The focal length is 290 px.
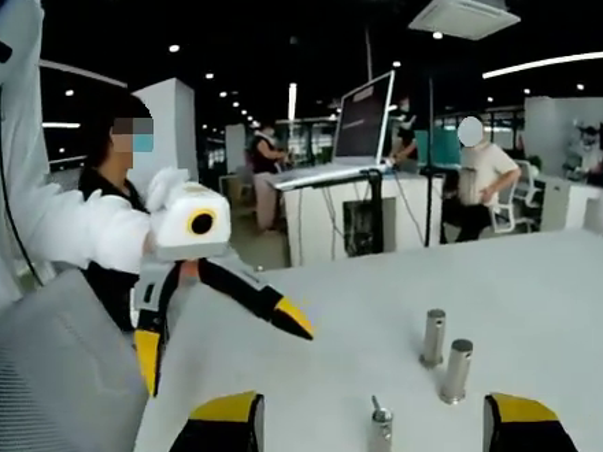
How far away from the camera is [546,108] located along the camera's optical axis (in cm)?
356.9

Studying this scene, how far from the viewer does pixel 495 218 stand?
6.182 ft

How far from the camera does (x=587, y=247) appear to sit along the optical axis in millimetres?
501

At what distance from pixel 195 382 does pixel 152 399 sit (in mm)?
58

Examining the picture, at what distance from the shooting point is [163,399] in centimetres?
25.5

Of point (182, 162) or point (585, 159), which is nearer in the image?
point (585, 159)

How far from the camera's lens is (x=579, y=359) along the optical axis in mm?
191

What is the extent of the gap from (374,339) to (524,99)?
231.00 inches

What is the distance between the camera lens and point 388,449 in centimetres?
15.3

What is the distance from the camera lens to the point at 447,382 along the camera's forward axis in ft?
0.671

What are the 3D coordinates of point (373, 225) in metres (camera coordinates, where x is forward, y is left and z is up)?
(0.875, -0.219, 0.004)

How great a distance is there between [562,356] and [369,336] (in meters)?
0.247

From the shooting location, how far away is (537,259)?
0.474 meters

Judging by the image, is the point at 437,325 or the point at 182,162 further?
the point at 182,162

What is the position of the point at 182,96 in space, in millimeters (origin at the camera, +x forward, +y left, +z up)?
(4215, 2024, 2164)

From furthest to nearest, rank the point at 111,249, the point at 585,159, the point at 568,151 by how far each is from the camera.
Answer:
the point at 568,151, the point at 585,159, the point at 111,249

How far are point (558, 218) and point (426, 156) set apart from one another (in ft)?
6.633

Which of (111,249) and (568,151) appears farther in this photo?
(568,151)

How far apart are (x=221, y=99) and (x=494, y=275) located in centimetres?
534.2

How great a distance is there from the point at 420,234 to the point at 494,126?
13.308 ft

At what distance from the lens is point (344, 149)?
2.842ft

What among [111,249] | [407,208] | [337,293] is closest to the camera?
[111,249]

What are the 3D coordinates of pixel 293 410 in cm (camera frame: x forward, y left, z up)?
(23.3, 1.4, -16.9)
